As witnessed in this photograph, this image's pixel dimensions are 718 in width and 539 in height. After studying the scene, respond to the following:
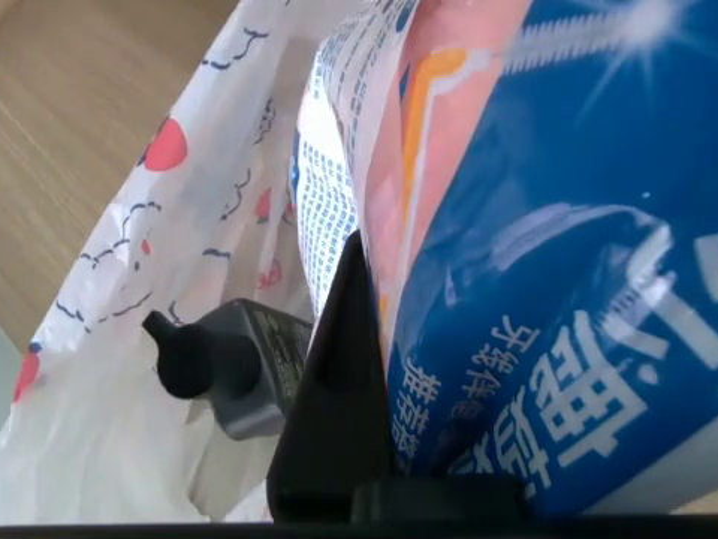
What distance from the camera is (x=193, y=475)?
0.302m

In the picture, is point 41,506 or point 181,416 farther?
point 181,416

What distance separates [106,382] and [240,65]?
0.186 meters

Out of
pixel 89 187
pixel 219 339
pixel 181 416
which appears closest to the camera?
pixel 219 339

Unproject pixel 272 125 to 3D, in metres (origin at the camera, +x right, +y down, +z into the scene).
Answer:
(-0.051, -0.085, 0.290)

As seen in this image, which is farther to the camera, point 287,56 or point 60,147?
point 60,147

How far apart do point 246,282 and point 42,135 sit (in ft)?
0.867

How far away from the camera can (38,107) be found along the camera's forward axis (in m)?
0.452

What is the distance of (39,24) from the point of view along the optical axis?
1.600 ft

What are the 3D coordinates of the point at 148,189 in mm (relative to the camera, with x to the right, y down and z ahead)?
(-101, -38, 236)

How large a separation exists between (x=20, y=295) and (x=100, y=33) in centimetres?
25.4

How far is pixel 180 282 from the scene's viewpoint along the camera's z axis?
29.2cm

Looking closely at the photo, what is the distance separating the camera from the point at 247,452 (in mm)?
297

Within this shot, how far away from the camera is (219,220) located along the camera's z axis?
0.974 feet

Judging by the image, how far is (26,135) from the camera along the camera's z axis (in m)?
0.444

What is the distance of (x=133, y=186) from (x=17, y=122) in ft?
1.049

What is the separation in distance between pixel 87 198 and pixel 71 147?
59 mm

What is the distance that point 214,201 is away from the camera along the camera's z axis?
0.930 ft

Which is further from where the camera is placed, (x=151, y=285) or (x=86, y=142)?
(x=86, y=142)

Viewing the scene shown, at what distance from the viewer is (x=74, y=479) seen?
0.266 meters

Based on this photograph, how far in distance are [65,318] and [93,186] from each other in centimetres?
20.4

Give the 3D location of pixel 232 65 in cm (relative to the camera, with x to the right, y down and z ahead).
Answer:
(-6.3, -10.2, 24.4)

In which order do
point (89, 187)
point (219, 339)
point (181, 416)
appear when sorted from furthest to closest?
1. point (89, 187)
2. point (181, 416)
3. point (219, 339)
